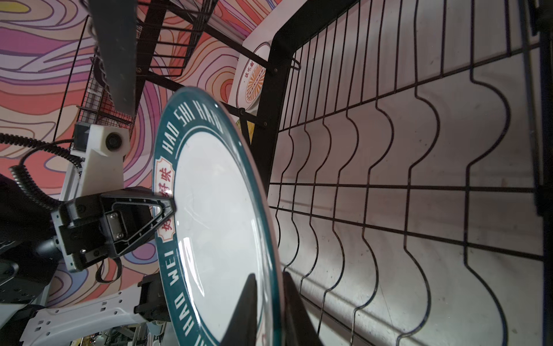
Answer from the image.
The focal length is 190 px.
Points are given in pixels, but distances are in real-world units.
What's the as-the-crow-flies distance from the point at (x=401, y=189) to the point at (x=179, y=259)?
0.235 meters
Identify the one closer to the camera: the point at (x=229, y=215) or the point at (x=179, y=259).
The point at (x=229, y=215)
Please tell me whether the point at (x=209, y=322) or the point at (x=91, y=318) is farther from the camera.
The point at (x=91, y=318)
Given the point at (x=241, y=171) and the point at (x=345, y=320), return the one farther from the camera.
The point at (x=345, y=320)
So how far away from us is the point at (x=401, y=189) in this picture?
0.179 meters
